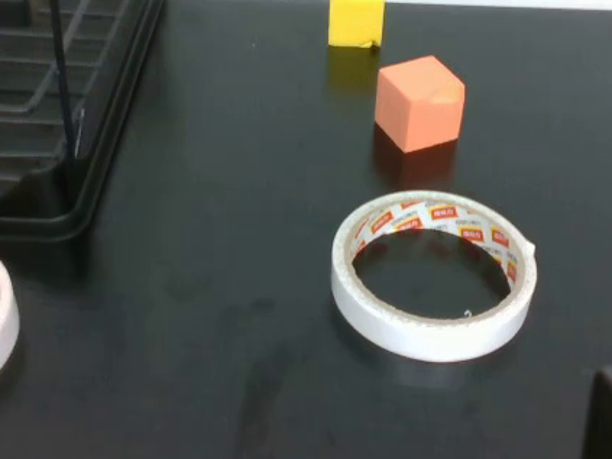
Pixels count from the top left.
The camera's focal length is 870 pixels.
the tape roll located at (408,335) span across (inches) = 3.6
